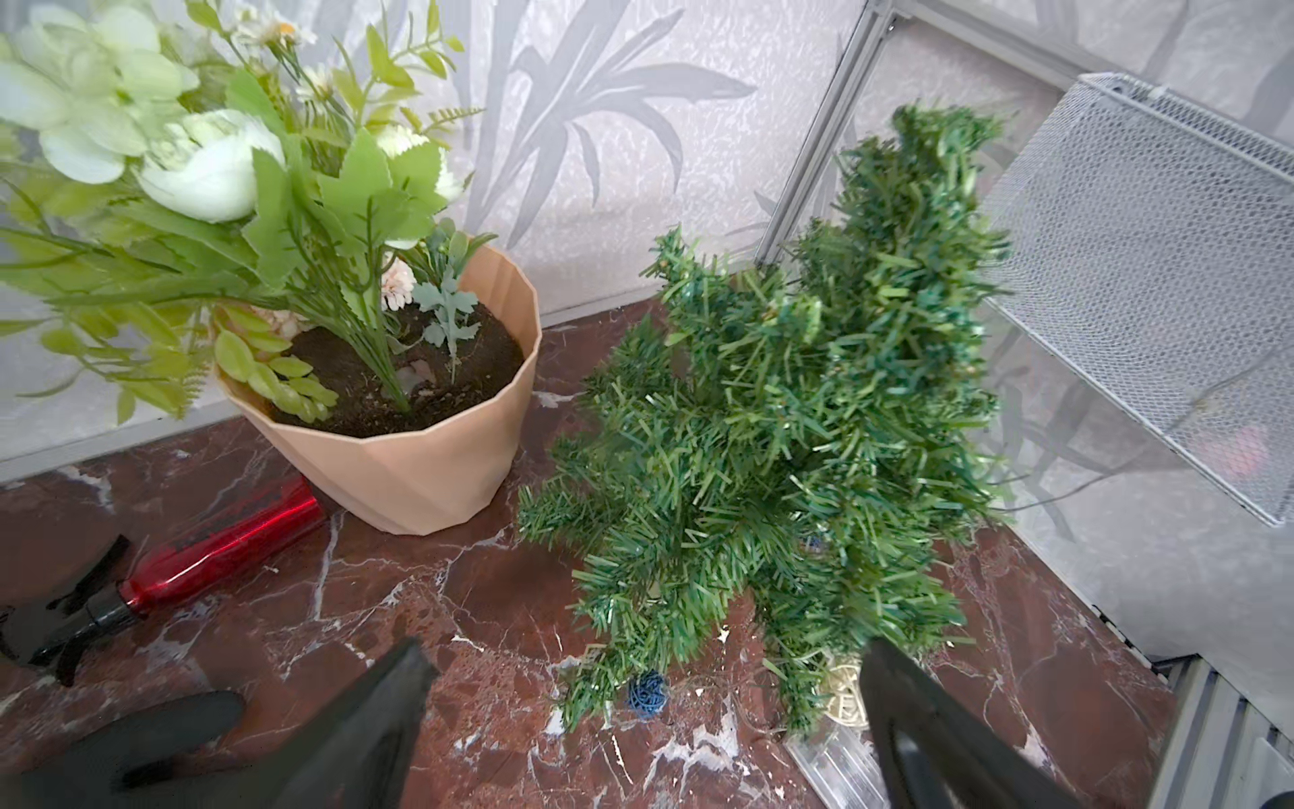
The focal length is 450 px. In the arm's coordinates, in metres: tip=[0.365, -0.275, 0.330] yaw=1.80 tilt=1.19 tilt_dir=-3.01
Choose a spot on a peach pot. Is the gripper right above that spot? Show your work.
Peach pot: at (411, 481)
Where the gripper would land: (549, 774)
Error right in the picture ≈ -0.116 m
Error up in the picture ≈ 0.137 m
Picture right, in the arm's axes = (cos(yaw), sin(yaw)) = (cos(1.80), sin(1.80)) = (-0.227, 0.974)
Picture up, in the arm's axes = (-sin(yaw), cos(yaw)) = (-0.974, -0.227)
Move = error right × picture right + error up × picture up = -0.116 × (-0.227, 0.974) + 0.137 × (-0.974, -0.227) = (-0.107, -0.144) m
Goal = tip + move = (0.365, -0.275) + (-0.107, -0.144) = (0.258, -0.419) m
Distance to move = √((-0.107)² + (-0.144)²) = 0.179 m
Lined up (within 0.02 m)? 0.179 ≥ 0.02, so no
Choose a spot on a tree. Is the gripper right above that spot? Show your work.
Tree: at (838, 445)
Where the gripper would land: (549, 774)
Error right in the picture ≈ 0.085 m
Error up in the picture ≈ 0.082 m
Picture right, in the arm's axes = (cos(yaw), sin(yaw)) = (cos(1.80), sin(1.80)) = (-0.227, 0.974)
Picture up, in the arm's axes = (-sin(yaw), cos(yaw)) = (-0.974, -0.227)
Move = error right × picture right + error up × picture up = 0.085 × (-0.227, 0.974) + 0.082 × (-0.974, -0.227) = (-0.099, 0.064) m
Goal = tip + move = (0.365, -0.275) + (-0.099, 0.064) = (0.266, -0.211) m
Distance to move = √((-0.099)² + 0.064²) = 0.118 m
Lined up (within 0.02 m)? 0.118 ≥ 0.02, so no
